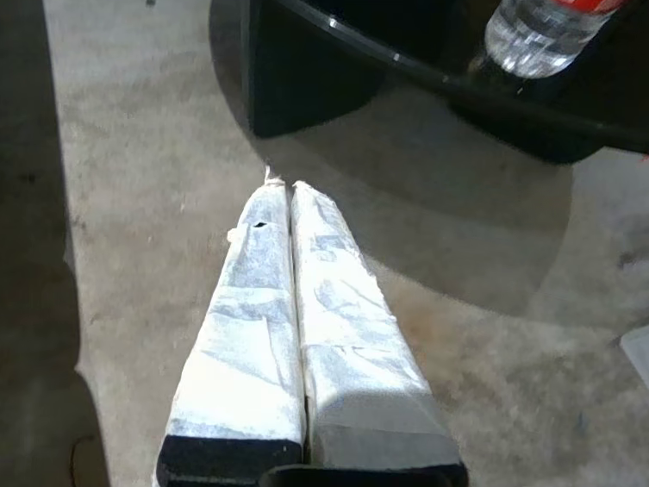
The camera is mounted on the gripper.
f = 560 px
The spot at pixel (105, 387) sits 66.5 cm from the camera.
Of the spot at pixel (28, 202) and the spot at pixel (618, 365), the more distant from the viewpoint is the spot at pixel (618, 365).
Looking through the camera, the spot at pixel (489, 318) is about 85.3 cm away.
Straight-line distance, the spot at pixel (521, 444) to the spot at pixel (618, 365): 20.7 cm.
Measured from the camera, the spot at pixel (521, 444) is 77.7 cm away.
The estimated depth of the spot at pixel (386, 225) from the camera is 88.2 cm.
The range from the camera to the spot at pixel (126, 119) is 85.4 cm.
